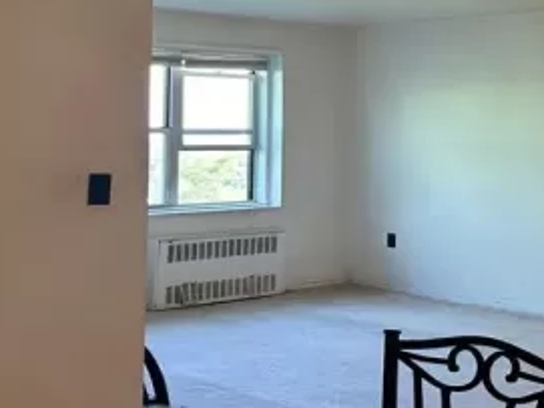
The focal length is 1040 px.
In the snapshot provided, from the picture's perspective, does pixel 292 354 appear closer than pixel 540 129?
Yes

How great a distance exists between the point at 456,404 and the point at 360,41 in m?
4.38

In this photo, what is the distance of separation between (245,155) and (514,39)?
2299 millimetres

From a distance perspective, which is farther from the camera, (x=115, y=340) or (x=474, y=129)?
(x=474, y=129)

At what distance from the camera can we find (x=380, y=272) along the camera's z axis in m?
8.63

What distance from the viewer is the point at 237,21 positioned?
26.0 ft

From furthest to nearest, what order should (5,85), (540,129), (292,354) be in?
(540,129) > (292,354) > (5,85)

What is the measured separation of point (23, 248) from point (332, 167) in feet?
17.8

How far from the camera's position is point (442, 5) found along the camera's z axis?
7.00m

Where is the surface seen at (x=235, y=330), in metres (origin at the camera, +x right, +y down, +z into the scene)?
(-0.23, 0.81, 6.85)

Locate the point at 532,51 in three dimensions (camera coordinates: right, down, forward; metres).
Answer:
(1.88, -1.10, 7.34)

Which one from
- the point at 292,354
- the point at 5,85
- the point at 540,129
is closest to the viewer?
the point at 5,85

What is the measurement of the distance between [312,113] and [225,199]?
40.8 inches

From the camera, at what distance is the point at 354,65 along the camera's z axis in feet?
28.7

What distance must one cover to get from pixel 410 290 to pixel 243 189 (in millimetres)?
1557

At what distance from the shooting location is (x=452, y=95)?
7.93 meters

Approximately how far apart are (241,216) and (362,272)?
1312 mm

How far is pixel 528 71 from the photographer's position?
24.2ft

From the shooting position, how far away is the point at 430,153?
26.7 ft

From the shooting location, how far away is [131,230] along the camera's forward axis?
3.70m

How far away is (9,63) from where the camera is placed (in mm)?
3387

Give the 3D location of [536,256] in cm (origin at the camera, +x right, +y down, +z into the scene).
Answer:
(190, 37, 741)

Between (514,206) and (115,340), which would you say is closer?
(115,340)
